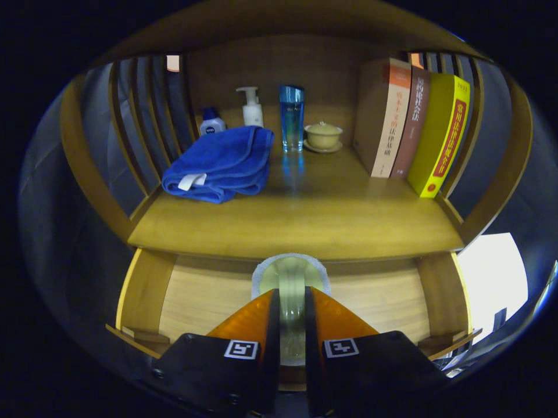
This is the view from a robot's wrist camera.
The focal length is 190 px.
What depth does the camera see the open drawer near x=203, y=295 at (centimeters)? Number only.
29.6
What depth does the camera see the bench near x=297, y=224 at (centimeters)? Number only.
25.3
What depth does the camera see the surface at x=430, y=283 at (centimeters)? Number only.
23.8
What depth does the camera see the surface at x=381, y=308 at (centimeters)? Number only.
24.9
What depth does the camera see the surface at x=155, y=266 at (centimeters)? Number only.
28.4
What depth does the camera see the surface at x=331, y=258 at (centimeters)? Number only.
20.8
